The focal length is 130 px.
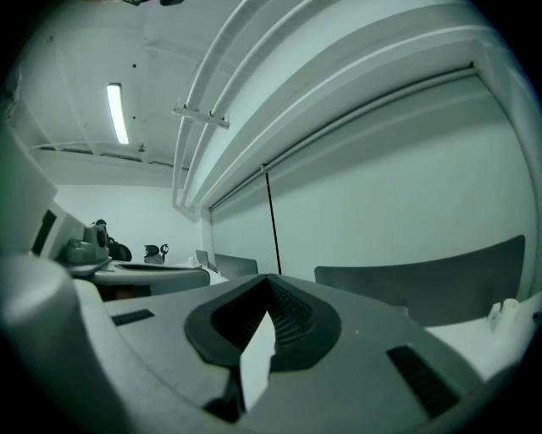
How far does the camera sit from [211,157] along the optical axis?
143.9 cm

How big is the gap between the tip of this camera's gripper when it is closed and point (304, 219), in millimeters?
779

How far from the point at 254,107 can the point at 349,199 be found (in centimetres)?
89.8

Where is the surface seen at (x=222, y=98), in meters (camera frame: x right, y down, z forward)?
(-0.307, -0.730, 0.623)

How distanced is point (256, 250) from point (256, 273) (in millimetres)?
513

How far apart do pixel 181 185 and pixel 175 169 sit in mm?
1999

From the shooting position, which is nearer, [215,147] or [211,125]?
[211,125]

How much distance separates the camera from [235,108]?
1.010 meters

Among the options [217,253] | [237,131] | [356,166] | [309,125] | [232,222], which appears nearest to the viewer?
[356,166]

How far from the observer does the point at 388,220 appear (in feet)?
1.562

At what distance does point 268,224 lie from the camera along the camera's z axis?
3.702ft

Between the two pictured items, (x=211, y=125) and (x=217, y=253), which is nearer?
(x=211, y=125)

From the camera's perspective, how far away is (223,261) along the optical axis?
1131 millimetres

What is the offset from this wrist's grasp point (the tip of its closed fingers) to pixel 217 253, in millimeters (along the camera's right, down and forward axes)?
(-948, 661, 2028)

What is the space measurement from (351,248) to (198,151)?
1468mm

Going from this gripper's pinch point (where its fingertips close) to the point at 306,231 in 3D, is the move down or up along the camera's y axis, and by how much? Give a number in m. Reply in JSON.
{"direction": "down", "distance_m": 0.072}

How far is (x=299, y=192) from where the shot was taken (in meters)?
0.880

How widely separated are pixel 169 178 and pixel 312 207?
3453mm

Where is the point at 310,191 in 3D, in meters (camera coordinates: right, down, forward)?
(0.263, -0.140, 0.815)

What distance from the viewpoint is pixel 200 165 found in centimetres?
186.1

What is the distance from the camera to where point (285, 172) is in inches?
38.38

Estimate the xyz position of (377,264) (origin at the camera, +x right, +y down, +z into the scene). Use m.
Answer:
(0.529, 0.252, 0.499)

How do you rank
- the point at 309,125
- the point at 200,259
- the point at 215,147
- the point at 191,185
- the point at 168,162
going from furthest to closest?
the point at 168,162 → the point at 191,185 → the point at 200,259 → the point at 215,147 → the point at 309,125

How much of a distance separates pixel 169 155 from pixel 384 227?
395.9 cm

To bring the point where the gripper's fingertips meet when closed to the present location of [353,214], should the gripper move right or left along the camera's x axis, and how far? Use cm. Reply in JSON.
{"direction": "right", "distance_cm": 44.8}

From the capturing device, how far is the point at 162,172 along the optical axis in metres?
2.547

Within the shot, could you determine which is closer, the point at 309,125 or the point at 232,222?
the point at 309,125
